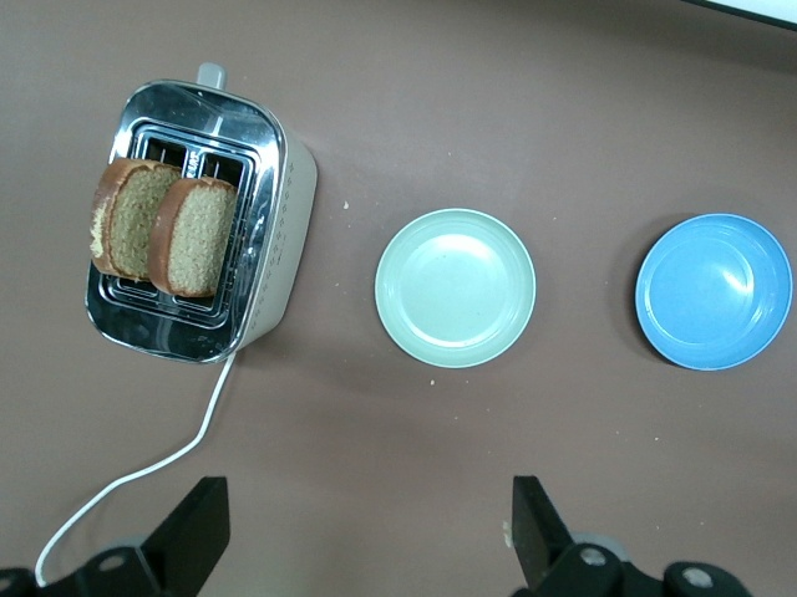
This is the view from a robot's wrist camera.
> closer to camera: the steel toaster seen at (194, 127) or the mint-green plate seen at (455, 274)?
the steel toaster
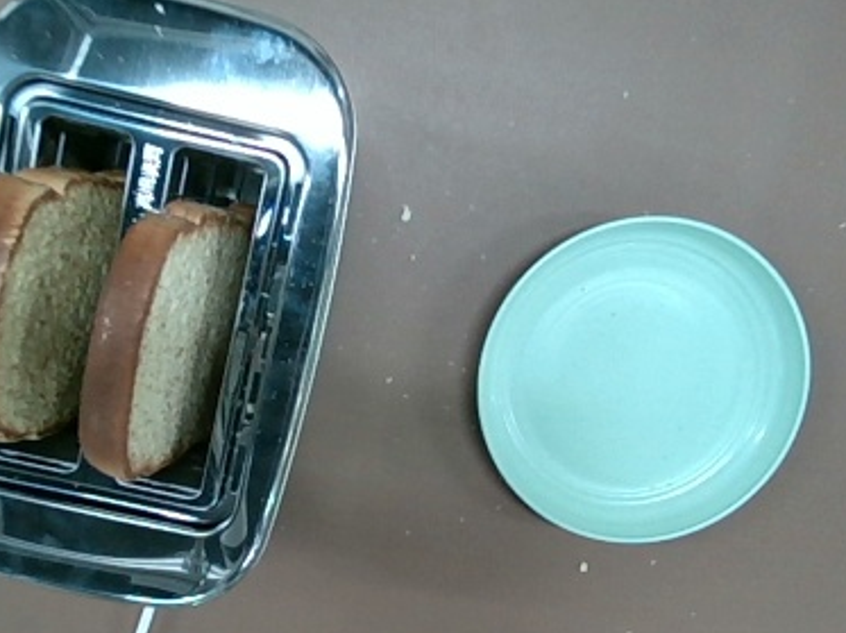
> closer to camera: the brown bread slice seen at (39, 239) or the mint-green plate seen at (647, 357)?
the brown bread slice
